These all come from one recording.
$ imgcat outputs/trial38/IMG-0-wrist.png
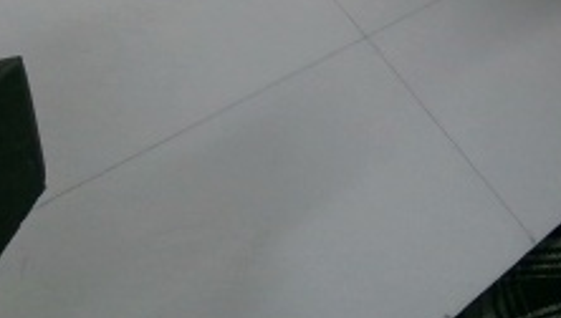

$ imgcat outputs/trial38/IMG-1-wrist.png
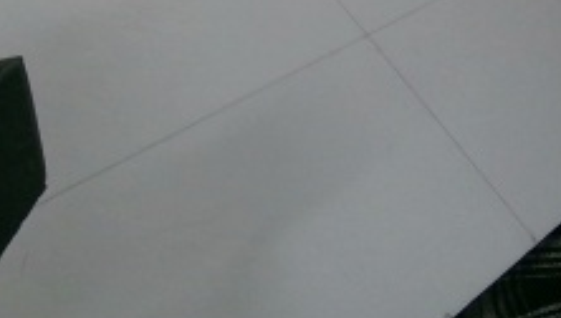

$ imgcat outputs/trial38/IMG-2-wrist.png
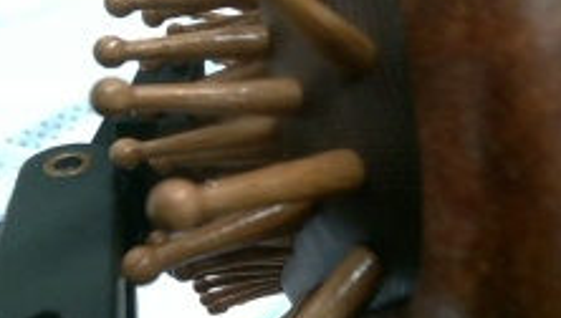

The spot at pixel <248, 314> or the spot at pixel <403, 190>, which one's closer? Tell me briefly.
The spot at pixel <403, 190> is nearer.

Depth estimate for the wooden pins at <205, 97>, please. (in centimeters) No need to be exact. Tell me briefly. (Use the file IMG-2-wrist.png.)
The depth is 8 centimeters.

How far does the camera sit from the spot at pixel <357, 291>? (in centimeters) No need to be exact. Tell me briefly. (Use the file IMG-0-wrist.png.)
Somewhere near 19 centimeters.

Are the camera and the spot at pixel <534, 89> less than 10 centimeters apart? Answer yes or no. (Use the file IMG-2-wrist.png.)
Yes.

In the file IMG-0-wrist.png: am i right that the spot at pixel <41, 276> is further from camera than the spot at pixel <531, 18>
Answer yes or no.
No.

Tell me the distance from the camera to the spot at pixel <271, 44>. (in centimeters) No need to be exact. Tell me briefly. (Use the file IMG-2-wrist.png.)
Its depth is about 8 centimeters.

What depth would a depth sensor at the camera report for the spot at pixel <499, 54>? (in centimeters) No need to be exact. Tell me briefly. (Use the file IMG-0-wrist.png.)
About 25 centimeters.

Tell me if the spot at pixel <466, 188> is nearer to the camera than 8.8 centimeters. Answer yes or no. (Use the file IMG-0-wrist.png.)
No.

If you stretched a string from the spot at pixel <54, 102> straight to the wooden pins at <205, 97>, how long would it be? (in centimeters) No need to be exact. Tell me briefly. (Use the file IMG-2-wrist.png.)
About 28 centimeters, straight-line.

